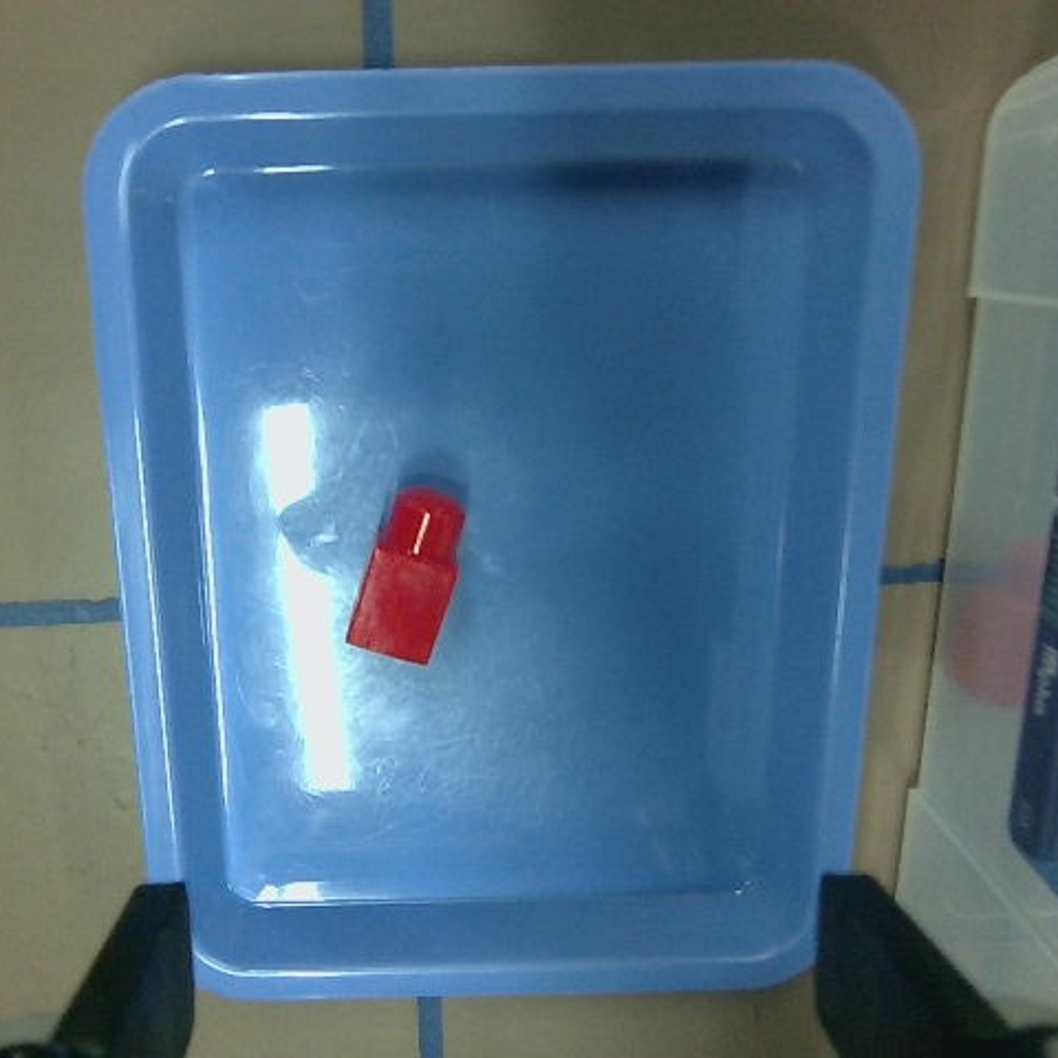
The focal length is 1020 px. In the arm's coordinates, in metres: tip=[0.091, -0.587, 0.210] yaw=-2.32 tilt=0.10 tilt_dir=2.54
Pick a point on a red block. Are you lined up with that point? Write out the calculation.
Red block: at (404, 596)
Spot straight below the gripper: (450, 585)
Error right in the image ≈ -0.015 m
Error up in the image ≈ -0.003 m
Image right, in the arm's axes = (cos(yaw), sin(yaw)) = (cos(-2.32), sin(-2.32)) = (-0.681, -0.732)
Image up, in the arm's axes = (-sin(yaw), cos(yaw)) = (0.732, -0.681)
Move = error right · image right + error up · image up = -0.015 · (-0.681, -0.732) + (-0.003) · (0.732, -0.681) = (0.008, 0.013) m
Goal = tip + move = (0.091, -0.587) + (0.008, 0.013) = (0.099, -0.574) m
Distance to move = √(0.008² + 0.013²) = 0.015 m
Lined up (within 0.02 m)? 0.015 < 0.02, so yes
